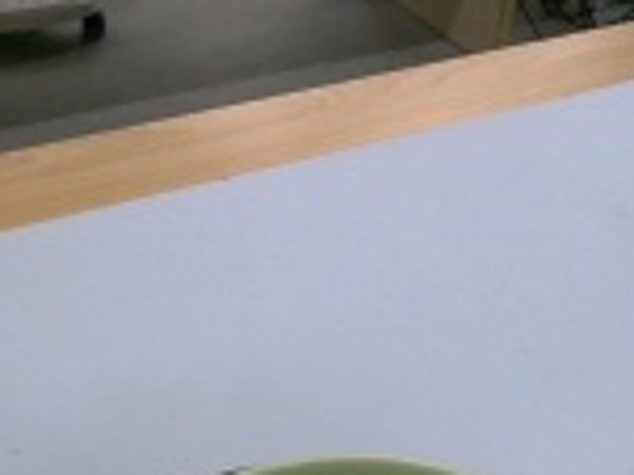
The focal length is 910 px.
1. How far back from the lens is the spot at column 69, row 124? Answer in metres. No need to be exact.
1.54 metres
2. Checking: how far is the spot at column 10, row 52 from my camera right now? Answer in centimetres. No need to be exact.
174 centimetres
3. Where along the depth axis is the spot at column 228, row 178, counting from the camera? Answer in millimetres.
447 millimetres
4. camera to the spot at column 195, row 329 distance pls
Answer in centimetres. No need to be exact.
33 centimetres
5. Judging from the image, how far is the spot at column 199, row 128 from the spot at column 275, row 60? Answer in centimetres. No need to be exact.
130 centimetres
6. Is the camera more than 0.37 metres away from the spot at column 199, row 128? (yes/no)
Yes
